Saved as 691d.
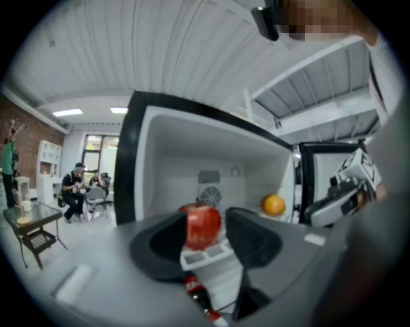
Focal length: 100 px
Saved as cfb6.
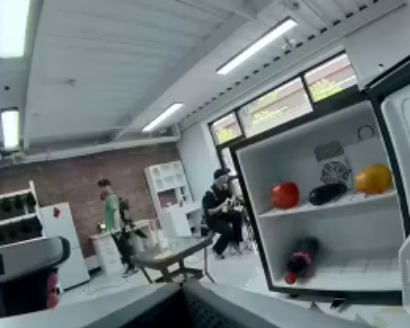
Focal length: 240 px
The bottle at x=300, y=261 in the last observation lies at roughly 0.644 meters from the camera.
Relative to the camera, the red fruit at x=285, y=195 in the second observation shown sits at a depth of 0.618 meters.
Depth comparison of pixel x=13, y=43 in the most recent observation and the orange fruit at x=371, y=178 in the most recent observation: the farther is pixel x=13, y=43 in the most recent observation.
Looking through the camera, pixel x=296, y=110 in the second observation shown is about 4.284 meters away.
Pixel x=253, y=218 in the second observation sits 0.670 meters from the camera.
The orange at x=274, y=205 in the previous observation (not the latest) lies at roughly 0.214 meters from the camera.
